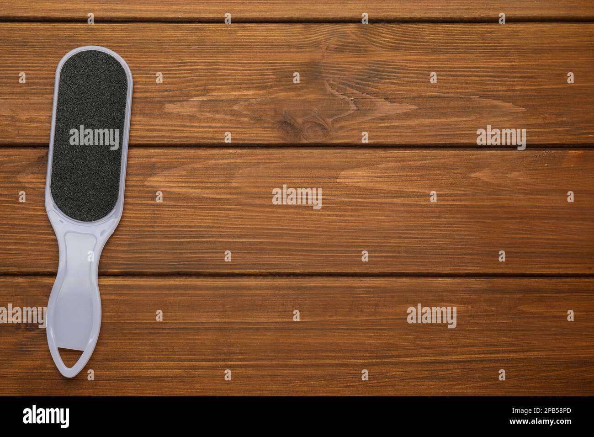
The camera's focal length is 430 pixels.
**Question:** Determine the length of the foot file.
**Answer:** Around 0.256 m.

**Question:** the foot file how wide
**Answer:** Around 0.059 m.

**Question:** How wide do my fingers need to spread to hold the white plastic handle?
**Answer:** Around 0.035 m.

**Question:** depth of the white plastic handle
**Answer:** Around 0.332 m.

